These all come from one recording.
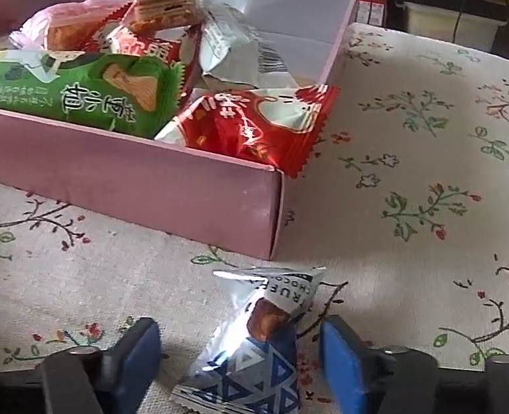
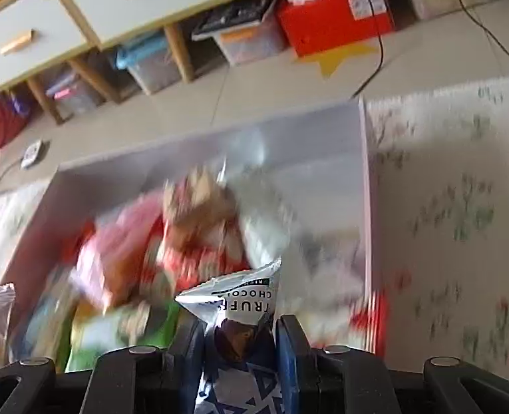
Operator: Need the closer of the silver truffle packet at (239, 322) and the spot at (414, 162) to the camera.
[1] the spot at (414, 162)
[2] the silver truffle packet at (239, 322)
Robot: 2
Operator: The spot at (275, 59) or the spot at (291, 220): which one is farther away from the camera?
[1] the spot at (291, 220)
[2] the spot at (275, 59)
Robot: 2
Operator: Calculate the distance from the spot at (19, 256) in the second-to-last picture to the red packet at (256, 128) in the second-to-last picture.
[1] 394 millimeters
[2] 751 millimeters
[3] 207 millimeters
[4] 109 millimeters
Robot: 4
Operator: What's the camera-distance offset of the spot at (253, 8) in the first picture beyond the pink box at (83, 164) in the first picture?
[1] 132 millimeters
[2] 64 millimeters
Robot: 1
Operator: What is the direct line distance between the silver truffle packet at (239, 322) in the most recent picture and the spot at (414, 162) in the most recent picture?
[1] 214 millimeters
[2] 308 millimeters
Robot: 1
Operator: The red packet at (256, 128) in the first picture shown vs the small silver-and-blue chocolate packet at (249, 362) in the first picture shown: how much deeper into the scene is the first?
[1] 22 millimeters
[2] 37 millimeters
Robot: 1
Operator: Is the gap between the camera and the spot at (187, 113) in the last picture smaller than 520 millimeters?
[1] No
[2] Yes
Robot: 1
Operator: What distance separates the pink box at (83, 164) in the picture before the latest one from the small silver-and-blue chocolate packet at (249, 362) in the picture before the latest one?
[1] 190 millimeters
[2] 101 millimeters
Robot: 2
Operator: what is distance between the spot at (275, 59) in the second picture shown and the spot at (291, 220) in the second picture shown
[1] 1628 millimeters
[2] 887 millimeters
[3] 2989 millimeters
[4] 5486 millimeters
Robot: 2
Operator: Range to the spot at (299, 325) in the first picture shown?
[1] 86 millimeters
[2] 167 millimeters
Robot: 2
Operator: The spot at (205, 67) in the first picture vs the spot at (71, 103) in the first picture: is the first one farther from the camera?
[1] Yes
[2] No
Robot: 1
